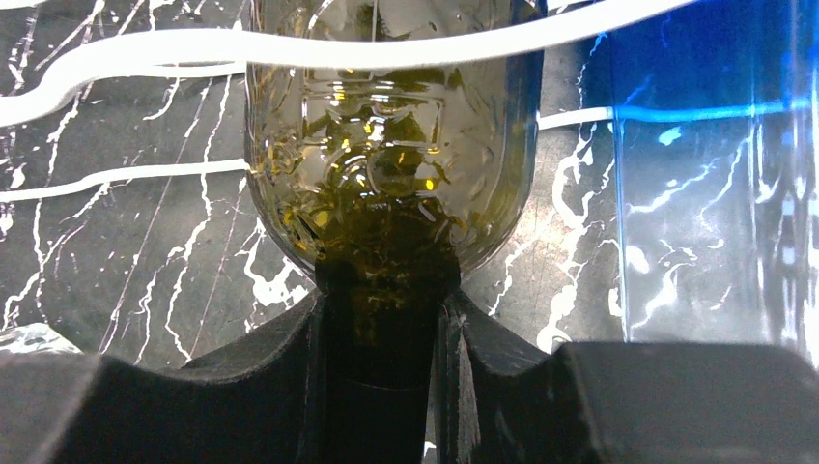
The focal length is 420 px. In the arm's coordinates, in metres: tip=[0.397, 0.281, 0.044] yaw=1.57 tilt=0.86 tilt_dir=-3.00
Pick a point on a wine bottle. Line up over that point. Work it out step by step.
Wine bottle: at (386, 145)
Going straight down, the gripper lands at: (388, 285)
Offset right in the image ≈ 0.014 m
Offset up in the image ≈ 0.036 m
Image right, in the arm's axes = (cos(yaw), sin(yaw)) = (cos(1.57), sin(1.57)) = (0.001, 1.000)
Image up, in the arm's axes = (-sin(yaw), cos(yaw)) = (-1.000, 0.001)
Move = offset right · image right + offset up · image up = 0.014 · (0.001, 1.000) + 0.036 · (-1.000, 0.001) = (-0.036, 0.014) m
Target = tip + move = (0.397, 0.281) + (-0.036, 0.014) = (0.361, 0.295) m
Distance to move = √((-0.036)² + 0.014²) = 0.039 m
Lined up already (within 0.02 m)? 0.039 ≥ 0.02, so no
